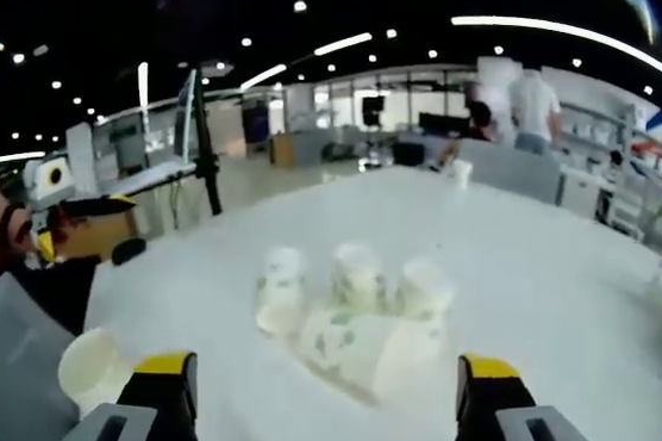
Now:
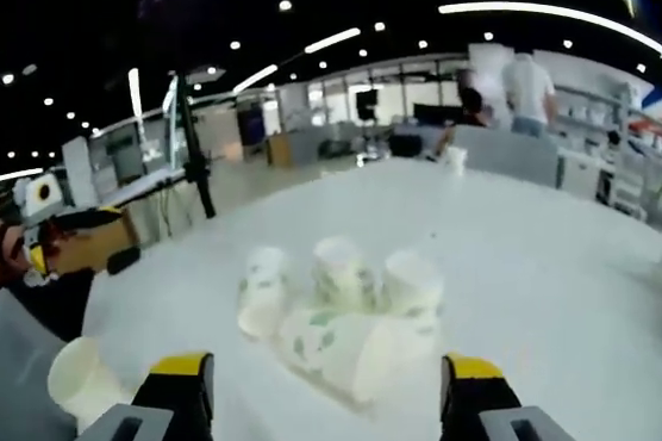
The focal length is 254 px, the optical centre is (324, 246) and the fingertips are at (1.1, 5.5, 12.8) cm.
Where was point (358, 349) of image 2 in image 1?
[379, 347]
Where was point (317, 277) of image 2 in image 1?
[335, 279]
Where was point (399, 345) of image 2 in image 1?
[412, 346]
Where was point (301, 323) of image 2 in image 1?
[323, 322]
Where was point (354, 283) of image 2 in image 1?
[370, 286]
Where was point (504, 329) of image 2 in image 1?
[504, 336]
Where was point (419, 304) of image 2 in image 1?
[429, 308]
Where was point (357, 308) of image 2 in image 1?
[371, 309]
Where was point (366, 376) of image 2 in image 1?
[384, 374]
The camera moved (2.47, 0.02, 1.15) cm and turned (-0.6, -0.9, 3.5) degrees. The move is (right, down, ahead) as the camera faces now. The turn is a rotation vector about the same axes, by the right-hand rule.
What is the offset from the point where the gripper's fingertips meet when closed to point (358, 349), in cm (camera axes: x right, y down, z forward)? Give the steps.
Same point in image 1: (379, 347)
Lens distortion: too large to triangulate
Estimated depth ≈ 15.9 cm
Right of the camera ≈ 2.3 cm
Down from the camera ≈ 6.9 cm
Offset = (right, down, depth) − fingertips = (2.3, 6.9, 15.9) − (1.1, 5.5, 12.8) = (1.2, 1.4, 3.1) cm
Between the fingers? no
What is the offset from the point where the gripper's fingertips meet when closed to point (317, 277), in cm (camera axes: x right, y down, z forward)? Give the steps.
Same point in image 1: (335, 279)
Lens distortion: small
With the camera's turn undone = (335, 279) rotated by (0.6, 0.9, -3.5) degrees = (341, 275)
Disparity in x = 341 − 317 = 24 px
Pixels from centre = 341 − 324 = 17 px
Depth = (focal length × move right − pixels from centre × move ahead) / disparity = (254 × 2.47 − 17 × 1.15) / 24 = (627.38 − 19.55) / 24 = 607.83 / 24 = 25.3 cm
Right of the camera = (x − centre x) × depth / focal length = (317 − 324) × 25.3 / 254 = -0.7 cm
Down from the camera = (y − centre y) × depth / focal length = (277 − 246) × 25.3 / 254 = 3.1 cm
Offset = (right, down, depth) − fingertips = (-0.7, 3.1, 25.3) − (1.1, 5.5, 12.8) = (-1.8, -2.4, 12.5) cm
Between the fingers? no
